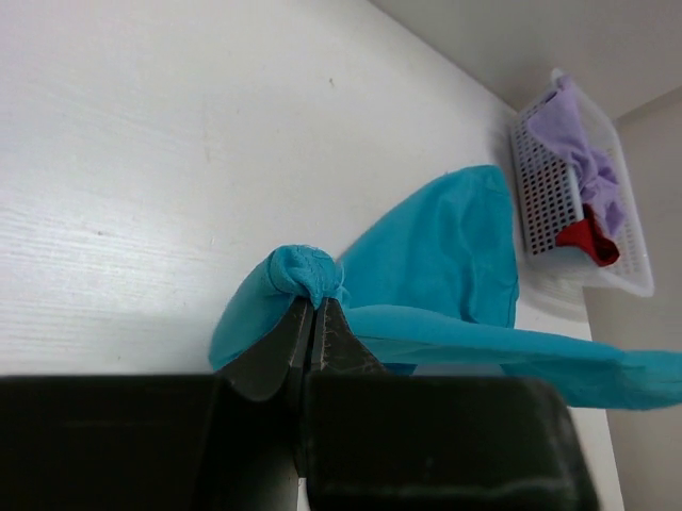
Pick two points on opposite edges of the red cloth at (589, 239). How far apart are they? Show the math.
Actual span: about 7.2 cm
Opposite edges: (572, 224), (614, 261)
Apparent span = sqrt((614 - 572)^2 + (261 - 224)^2) = 56 px
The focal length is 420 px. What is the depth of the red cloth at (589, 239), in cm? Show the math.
Distance from the camera = focal length * actual span / apparent span = 420 * 7.2 / 56 = 54.0 cm
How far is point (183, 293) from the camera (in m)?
0.313
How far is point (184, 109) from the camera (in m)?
0.351
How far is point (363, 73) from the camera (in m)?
0.516
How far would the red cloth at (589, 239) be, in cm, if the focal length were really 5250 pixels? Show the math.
Distance from the camera = focal length * actual span / apparent span = 5250 * 7.2 / 56 = 675.0 cm
